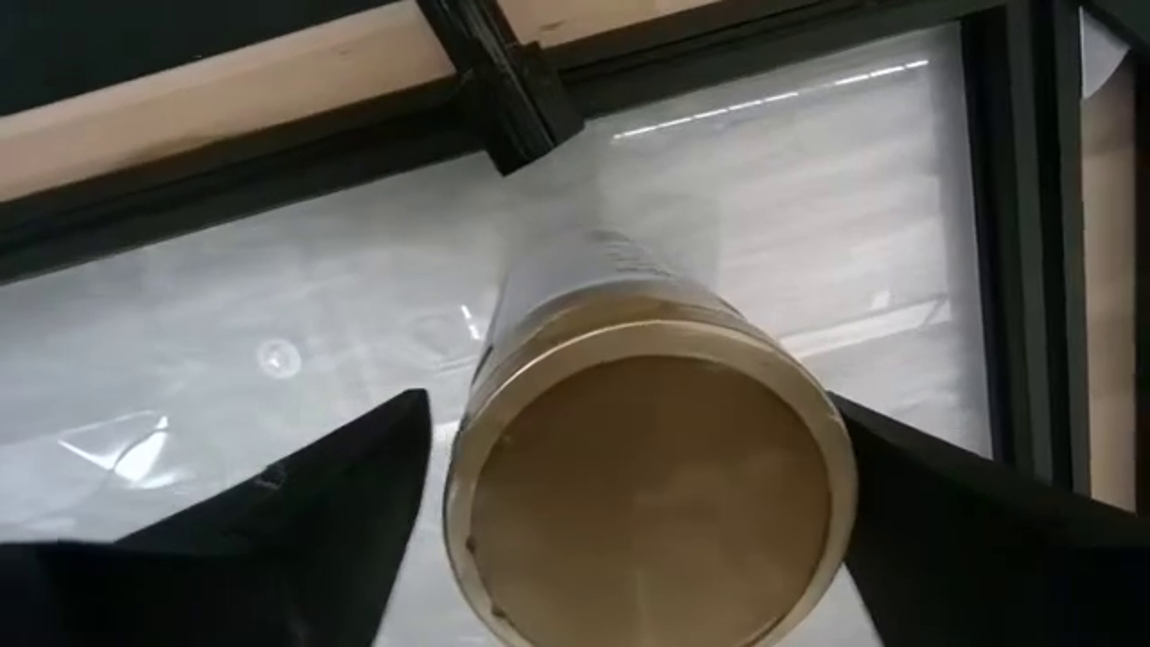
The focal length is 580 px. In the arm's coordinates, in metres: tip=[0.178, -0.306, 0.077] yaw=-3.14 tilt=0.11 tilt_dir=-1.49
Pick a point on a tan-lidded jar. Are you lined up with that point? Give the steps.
Tan-lidded jar: at (649, 502)
Spot straight below the gripper: (629, 421)
Error right in the picture ≈ 0.001 m
Error up in the picture ≈ 0.001 m
Picture right, in the arm's axes = (cos(yaw), sin(yaw)) = (cos(-3.14), sin(-3.14)) = (-1.000, -0.002)
Picture up, in the arm's axes = (-sin(yaw), cos(yaw)) = (0.002, -1.000)
Move = error right × picture right + error up × picture up = 0.001 × (-1.000, -0.002) + 0.001 × (0.002, -1.000) = (-0.001, -0.001) m
Goal = tip + move = (0.178, -0.306) + (-0.001, -0.001) = (0.177, -0.307) m
Distance to move = √((-0.001)² + (-0.001)²) = 0.001 m
Lined up (within 0.02 m)? 0.001 < 0.02, so yes
